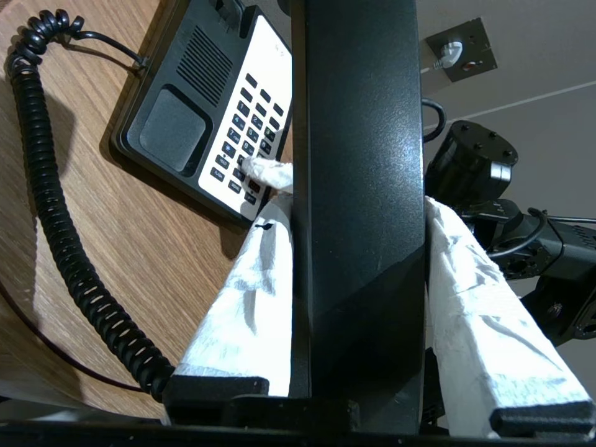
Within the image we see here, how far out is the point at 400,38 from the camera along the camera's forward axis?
0.10m

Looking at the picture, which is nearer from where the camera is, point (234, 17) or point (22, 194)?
point (22, 194)

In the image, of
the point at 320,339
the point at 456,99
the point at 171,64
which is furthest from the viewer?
the point at 456,99

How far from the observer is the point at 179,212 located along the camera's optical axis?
0.36 metres

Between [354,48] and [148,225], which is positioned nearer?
[354,48]

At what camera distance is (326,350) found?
0.307 feet

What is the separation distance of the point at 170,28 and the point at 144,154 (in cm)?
11.0

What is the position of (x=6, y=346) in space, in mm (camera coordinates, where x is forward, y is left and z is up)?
(237, 165, -70)

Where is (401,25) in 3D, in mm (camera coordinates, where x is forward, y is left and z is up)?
(102, -27, 51)

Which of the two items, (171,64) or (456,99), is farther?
(456,99)

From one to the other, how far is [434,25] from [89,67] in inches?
20.70

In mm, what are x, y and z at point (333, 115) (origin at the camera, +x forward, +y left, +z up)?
(100, -9, 27)

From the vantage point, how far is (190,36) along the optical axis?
0.34 metres

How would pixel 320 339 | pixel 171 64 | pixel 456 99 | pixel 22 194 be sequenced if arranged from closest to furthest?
pixel 320 339 < pixel 22 194 < pixel 171 64 < pixel 456 99

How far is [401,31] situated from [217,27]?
0.31 meters

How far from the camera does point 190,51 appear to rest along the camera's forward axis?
1.126 feet

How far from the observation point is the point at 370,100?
0.329ft

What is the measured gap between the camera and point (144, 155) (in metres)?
0.31

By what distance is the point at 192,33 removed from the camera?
1.130ft

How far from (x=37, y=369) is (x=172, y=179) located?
15.9 centimetres

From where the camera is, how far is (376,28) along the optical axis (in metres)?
0.10

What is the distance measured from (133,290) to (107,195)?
0.246 ft

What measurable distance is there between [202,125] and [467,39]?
21.01 inches
